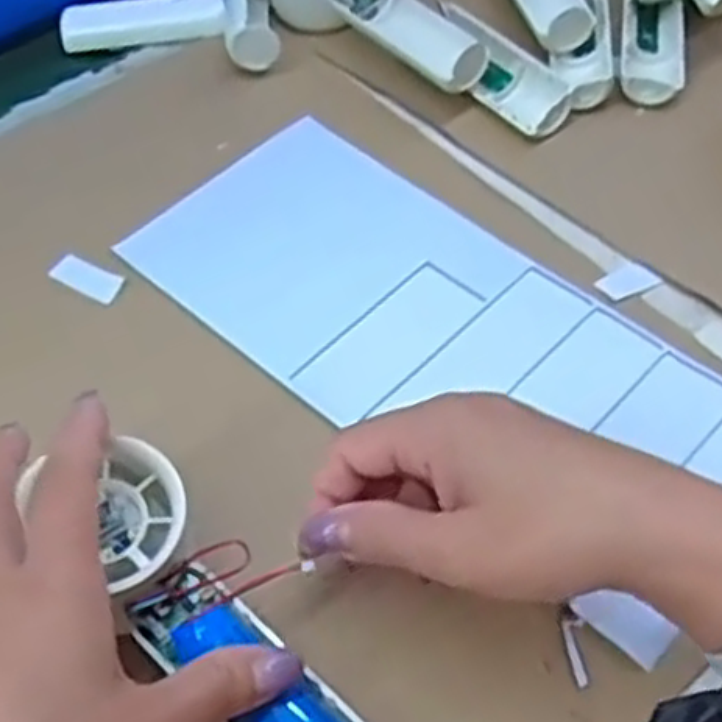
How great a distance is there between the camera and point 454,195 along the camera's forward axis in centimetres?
51.7

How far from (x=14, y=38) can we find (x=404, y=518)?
1.382ft

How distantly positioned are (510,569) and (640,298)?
0.646ft

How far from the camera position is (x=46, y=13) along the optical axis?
612 millimetres

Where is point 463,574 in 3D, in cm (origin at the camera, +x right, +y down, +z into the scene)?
(3.2, 6.6, 32.0)

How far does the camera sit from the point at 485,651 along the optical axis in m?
0.373

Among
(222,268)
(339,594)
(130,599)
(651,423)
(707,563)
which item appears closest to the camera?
(707,563)

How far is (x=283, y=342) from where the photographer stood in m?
0.456

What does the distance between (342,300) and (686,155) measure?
8.02 inches

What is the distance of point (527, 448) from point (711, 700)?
0.088m

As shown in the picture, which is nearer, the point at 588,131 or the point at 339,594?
the point at 339,594

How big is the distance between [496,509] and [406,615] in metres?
0.084

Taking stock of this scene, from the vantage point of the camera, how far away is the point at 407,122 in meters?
0.542

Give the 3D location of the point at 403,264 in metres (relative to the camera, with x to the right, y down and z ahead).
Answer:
(0.019, -0.044, 0.480)

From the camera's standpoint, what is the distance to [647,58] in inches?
21.80

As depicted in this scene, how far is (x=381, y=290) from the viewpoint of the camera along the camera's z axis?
1.551ft

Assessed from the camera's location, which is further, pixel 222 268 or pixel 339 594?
pixel 222 268

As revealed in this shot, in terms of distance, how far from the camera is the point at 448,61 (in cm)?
53.0

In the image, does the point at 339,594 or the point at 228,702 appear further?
the point at 339,594

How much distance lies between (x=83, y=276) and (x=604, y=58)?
28.6 centimetres

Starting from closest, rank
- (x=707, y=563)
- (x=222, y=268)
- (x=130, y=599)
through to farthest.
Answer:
(x=707, y=563) < (x=130, y=599) < (x=222, y=268)

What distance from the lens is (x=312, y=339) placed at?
45.7 centimetres

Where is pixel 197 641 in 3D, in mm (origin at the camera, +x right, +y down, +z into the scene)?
(-55, 94, 352)
